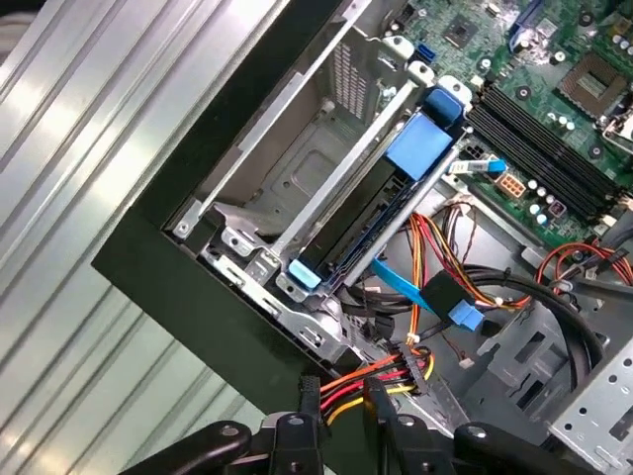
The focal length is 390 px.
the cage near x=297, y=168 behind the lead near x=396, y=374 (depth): 17.1 cm
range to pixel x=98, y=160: 36.3 cm
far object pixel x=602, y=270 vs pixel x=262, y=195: pixel x=262, y=195
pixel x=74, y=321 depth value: 37.0 cm
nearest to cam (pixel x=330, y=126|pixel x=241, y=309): pixel x=241, y=309
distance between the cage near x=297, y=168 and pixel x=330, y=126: 4.7 cm
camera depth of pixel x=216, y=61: 35.2 cm
